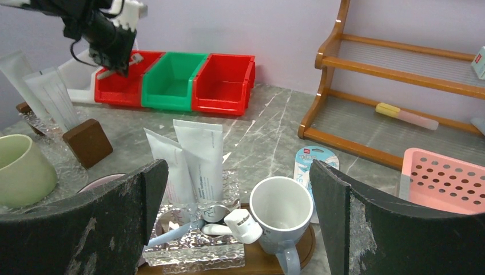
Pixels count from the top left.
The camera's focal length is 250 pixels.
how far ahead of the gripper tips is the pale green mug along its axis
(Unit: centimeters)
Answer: about 11.4 cm
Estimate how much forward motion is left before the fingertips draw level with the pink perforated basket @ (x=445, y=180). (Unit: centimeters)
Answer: about 10.7 cm
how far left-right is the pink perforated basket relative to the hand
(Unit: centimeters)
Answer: right by 30.3 cm
